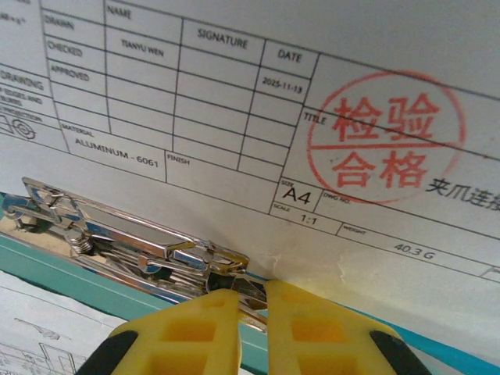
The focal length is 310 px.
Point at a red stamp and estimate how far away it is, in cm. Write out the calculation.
Position in the image: (391, 136)
Endpoints: (308, 137), (465, 137)
Size in the image = 465 - 308 = 157 px
Actual size ≈ 2.5 cm
Depth = focal length * actual size / size in the image = 310 * 2.5 / 157 = 4.9 cm
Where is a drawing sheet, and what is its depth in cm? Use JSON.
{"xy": [315, 137], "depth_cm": 5.6}
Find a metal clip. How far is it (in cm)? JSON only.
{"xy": [164, 262], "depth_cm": 9.0}
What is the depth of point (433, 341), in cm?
8.3
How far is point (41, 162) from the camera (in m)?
0.077
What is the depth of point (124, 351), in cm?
5.7
